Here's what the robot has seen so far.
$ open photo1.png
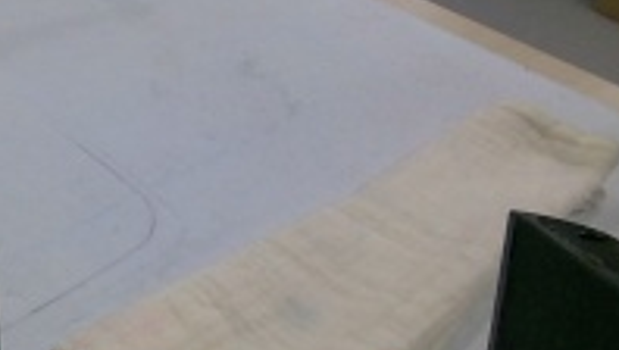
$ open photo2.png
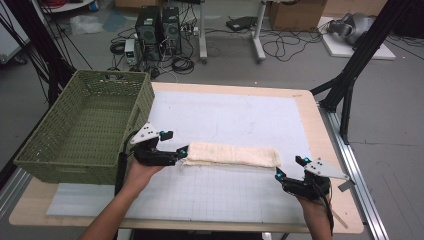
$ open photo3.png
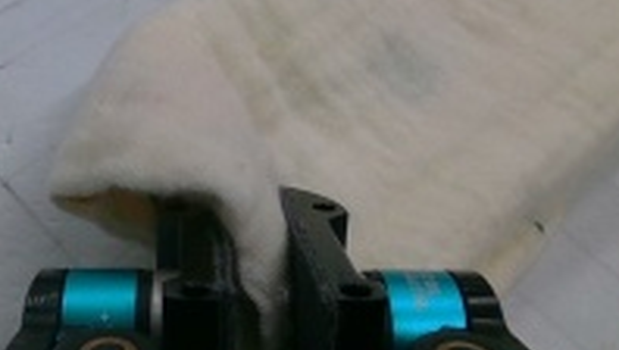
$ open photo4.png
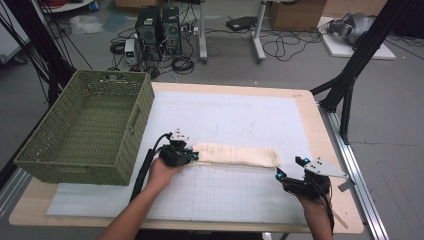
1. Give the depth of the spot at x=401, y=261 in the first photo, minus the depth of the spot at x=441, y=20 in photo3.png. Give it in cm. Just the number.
11.6
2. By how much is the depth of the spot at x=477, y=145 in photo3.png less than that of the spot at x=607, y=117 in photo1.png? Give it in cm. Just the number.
35.4
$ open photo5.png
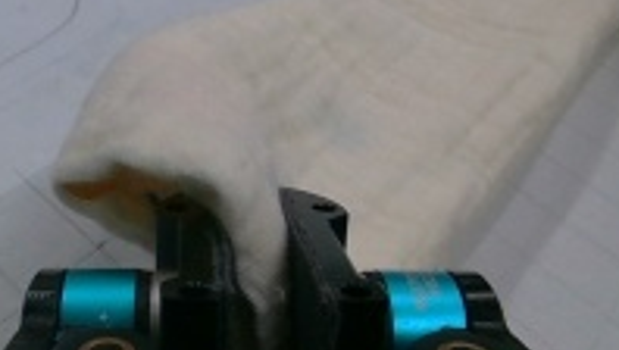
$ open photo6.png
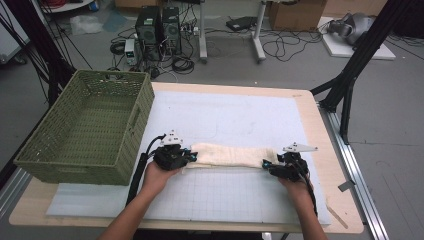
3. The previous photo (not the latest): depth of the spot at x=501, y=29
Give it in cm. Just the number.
23.2
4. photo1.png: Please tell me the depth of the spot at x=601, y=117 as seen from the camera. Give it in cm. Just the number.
47.7
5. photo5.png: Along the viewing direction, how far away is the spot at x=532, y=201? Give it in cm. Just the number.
19.8
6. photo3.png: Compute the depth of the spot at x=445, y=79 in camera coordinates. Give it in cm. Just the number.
14.4
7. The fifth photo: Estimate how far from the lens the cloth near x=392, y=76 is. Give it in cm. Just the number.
19.8
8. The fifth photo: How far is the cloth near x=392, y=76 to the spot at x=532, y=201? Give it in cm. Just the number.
5.1
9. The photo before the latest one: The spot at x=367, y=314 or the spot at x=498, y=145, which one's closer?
spot at x=367, y=314
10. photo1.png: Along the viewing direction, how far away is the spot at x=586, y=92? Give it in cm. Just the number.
53.8
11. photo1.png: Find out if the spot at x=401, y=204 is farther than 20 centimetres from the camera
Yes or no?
Yes.
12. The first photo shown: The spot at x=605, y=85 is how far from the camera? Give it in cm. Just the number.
56.3
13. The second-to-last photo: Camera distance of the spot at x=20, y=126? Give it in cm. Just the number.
15.7
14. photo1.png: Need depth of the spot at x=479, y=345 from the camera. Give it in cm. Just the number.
26.9
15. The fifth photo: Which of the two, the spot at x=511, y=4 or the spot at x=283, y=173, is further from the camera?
spot at x=511, y=4
